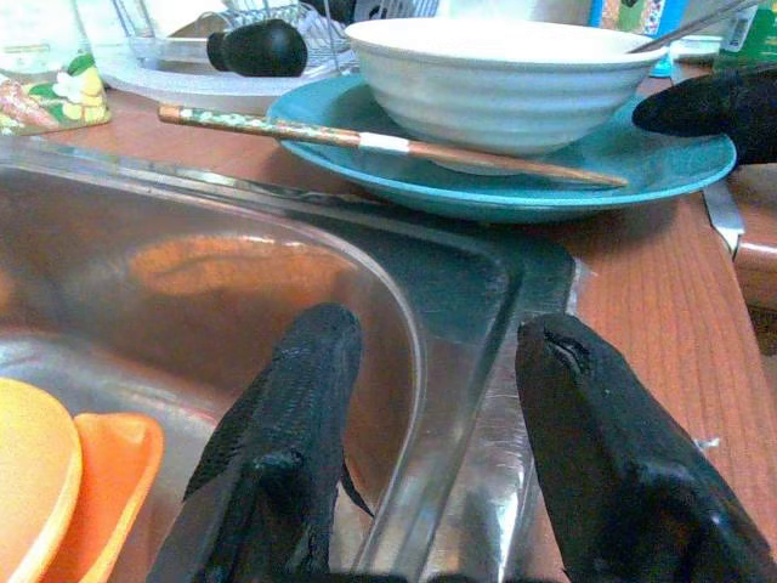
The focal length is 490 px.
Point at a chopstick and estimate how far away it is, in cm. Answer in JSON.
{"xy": [171, 114], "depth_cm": 20.3}
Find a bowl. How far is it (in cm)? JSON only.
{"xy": [516, 88], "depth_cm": 20.4}
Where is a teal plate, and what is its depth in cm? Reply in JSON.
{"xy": [662, 167], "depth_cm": 24.9}
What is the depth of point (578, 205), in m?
0.172
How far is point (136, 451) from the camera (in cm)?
24.0
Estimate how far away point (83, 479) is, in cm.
24.8
